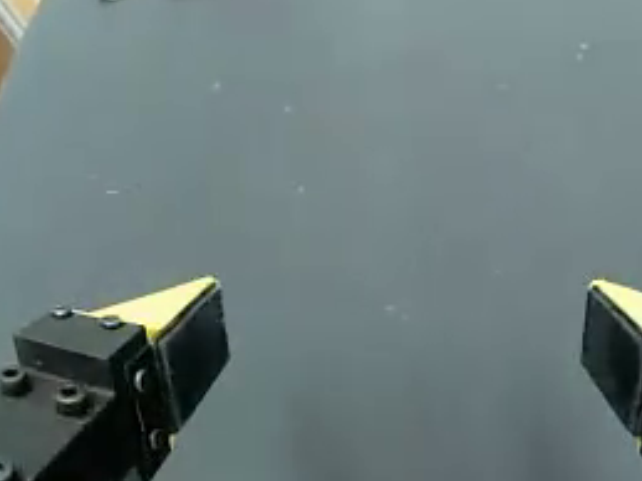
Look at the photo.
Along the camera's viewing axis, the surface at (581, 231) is 262 millimeters out.
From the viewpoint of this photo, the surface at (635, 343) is 82 millimeters away.
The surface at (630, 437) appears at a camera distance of 215 millimeters.
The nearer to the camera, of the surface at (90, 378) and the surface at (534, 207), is the surface at (90, 378).
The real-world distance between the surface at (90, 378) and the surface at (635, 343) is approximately 92 millimeters.
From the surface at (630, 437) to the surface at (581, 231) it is 117 millimeters.
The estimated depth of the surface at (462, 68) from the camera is 324 millimeters.
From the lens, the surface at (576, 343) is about 242 millimeters away.
